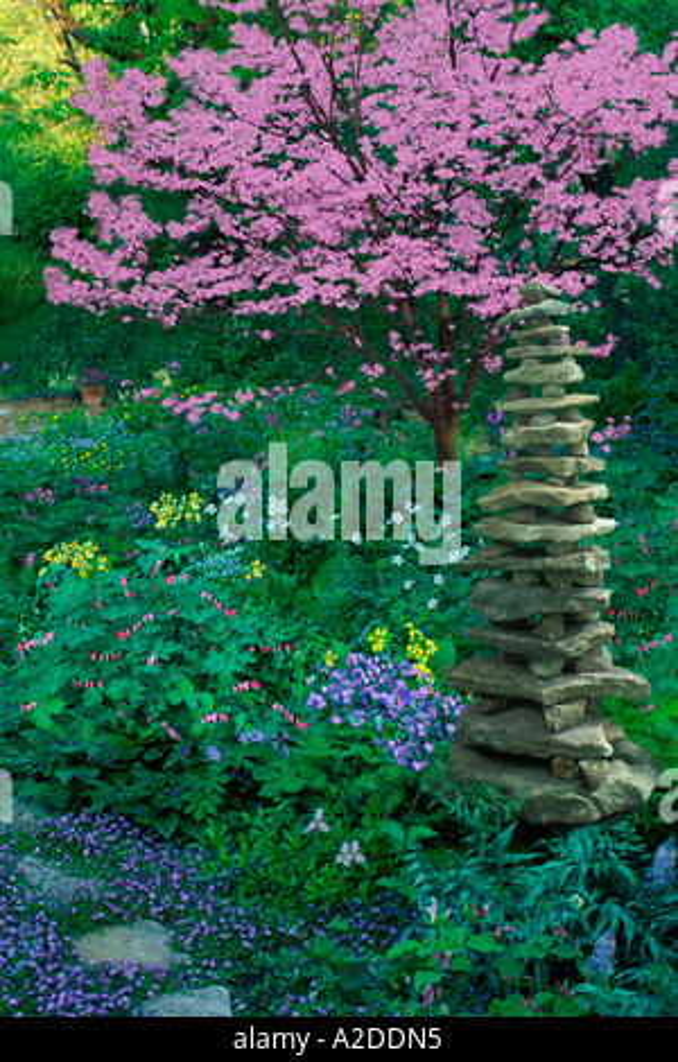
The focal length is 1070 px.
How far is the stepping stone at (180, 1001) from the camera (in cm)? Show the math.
Edges: (142, 1005), (231, 1003)
Actual span: about 32.0 cm
Span in the image = sqrt((231 - 142)^2 + (1005 - 1003)^2) = 89 px
Depth = focal length * actual span / span in the image = 1070 * 32.0 / 89 = 384.7 cm
